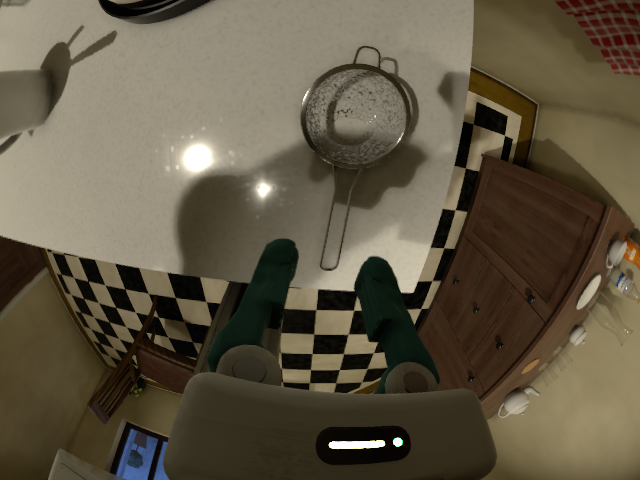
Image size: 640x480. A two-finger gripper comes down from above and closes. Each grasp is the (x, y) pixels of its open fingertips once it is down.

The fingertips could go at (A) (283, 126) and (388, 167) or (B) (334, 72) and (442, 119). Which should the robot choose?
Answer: A

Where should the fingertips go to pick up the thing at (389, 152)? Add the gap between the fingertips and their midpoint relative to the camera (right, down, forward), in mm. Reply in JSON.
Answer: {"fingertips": [[288, 114], [403, 147]], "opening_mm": 89, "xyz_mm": [21, -80, 163]}

